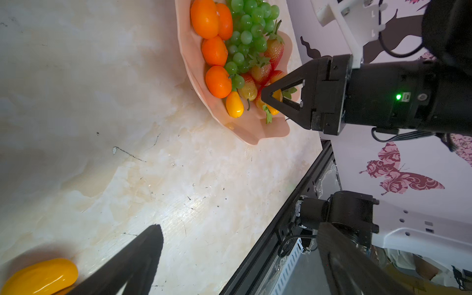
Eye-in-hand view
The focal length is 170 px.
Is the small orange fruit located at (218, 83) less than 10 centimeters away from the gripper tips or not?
nope
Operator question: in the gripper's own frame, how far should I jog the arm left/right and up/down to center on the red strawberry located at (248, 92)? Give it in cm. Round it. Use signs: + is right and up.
2, 3
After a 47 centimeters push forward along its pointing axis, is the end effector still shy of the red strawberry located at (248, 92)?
nope
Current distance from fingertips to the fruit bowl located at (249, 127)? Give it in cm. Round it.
19
